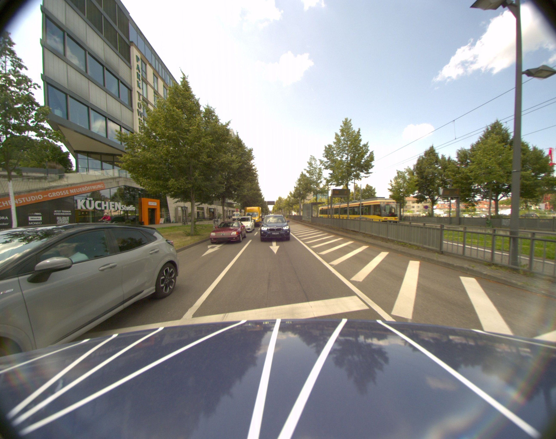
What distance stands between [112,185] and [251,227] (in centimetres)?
1866

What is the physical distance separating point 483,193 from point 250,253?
119 feet

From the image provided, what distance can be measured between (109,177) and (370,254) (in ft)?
98.0

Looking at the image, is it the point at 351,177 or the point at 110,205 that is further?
the point at 110,205

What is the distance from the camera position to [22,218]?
15.3 meters

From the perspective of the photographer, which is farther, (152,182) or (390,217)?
(390,217)

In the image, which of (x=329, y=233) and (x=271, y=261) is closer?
(x=271, y=261)

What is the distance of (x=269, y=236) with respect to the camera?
11.2m

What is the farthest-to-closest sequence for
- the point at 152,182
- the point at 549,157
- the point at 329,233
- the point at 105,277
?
the point at 549,157, the point at 329,233, the point at 152,182, the point at 105,277

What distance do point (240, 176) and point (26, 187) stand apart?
18.5 metres

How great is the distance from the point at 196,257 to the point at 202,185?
315 inches

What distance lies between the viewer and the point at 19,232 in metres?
15.1

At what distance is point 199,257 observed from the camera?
8.38 m

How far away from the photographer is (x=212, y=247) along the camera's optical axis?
10.9m

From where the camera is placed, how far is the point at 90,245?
2.66 meters

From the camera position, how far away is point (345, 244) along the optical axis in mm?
10780

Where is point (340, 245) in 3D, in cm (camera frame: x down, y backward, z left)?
(126, -1019, -320)

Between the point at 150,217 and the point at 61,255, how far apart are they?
34.4 metres

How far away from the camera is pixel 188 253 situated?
30.9 feet

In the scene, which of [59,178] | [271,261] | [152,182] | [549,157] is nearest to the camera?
[271,261]

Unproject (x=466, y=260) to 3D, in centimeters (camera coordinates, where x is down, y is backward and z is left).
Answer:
(110, -550, -528)

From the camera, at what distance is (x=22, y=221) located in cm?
1532

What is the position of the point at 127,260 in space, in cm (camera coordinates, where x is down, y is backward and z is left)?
(62, -315, 244)
